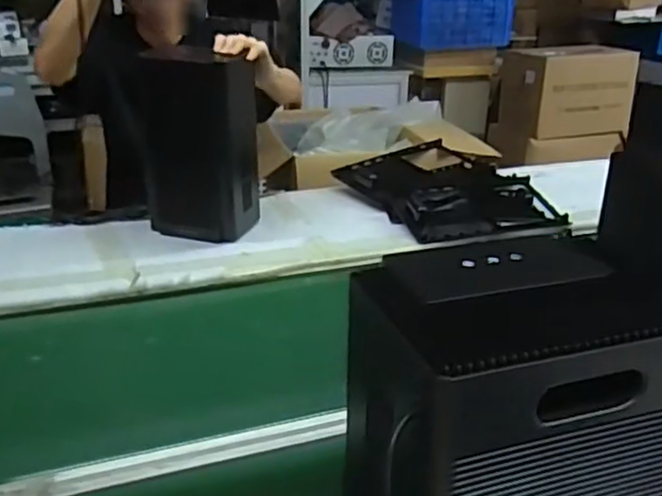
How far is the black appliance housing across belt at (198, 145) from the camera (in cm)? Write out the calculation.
Edges: (194, 47), (200, 240)
Real size ≈ 37.9 cm
Size in the image = √((200 - 194)² + (240 - 47)²) = 193 px
Focal length ≈ 670 px
Depth = focal length · real size / size in the image = 670 · 37.9 / 193 = 131.6 cm
